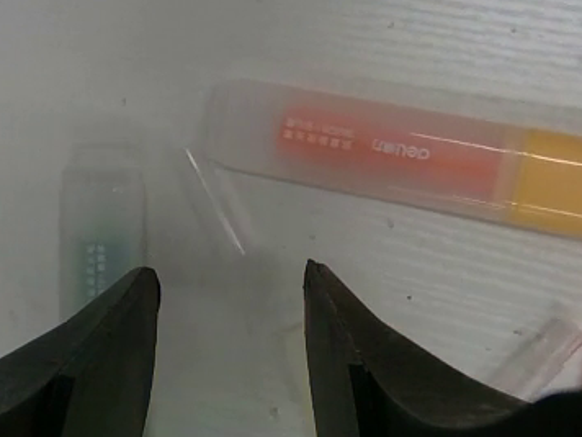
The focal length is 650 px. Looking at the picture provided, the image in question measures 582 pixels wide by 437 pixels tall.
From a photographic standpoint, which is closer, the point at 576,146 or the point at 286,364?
the point at 576,146

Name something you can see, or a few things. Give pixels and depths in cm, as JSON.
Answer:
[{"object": "orange highlighter", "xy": [447, 162], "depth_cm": 15.8}]

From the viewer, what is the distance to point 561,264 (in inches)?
6.84

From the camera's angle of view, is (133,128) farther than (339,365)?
Yes

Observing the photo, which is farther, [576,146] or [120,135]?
[120,135]

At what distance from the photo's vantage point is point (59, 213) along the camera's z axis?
18.5cm

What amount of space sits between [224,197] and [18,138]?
0.063m

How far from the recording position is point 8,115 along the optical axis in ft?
0.595

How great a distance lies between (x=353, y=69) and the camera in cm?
17.1

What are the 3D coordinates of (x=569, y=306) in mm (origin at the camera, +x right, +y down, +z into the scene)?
(74, 23, 175)

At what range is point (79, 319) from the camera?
0.348 feet

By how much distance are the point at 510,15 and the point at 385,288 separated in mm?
78

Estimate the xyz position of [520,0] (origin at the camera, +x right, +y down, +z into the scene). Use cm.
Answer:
(5.8, -5.5, 16.4)

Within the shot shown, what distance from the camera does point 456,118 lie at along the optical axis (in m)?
0.160

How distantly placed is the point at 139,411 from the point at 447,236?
9.4 centimetres

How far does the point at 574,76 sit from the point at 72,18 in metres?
0.135

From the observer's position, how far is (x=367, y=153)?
160 millimetres

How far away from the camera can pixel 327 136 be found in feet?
0.528
